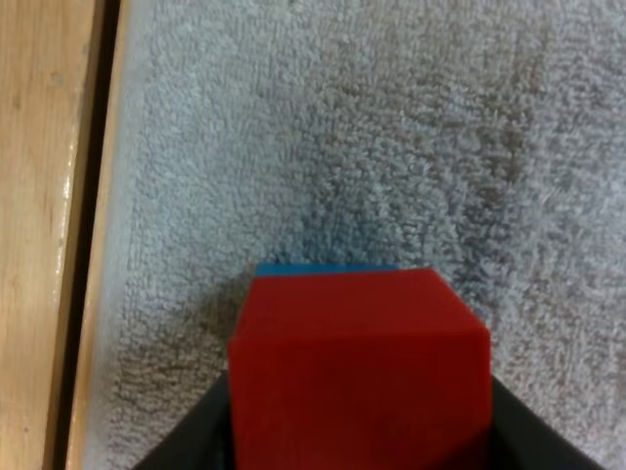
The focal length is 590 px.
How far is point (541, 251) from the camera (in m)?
0.175
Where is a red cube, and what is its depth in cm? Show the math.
Pixel: (359, 372)
Opposite edges: (229, 367), (490, 367)
Size in pixels = 490 − 229 = 261 px
Physical size ≈ 3.7 cm
Depth = focal length × physical size / size in pixels = 590 × 3.7 / 261 = 8.4 cm
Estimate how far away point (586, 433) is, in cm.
18.3
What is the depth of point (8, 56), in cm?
15.8
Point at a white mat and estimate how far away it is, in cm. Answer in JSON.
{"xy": [391, 117], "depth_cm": 16.7}
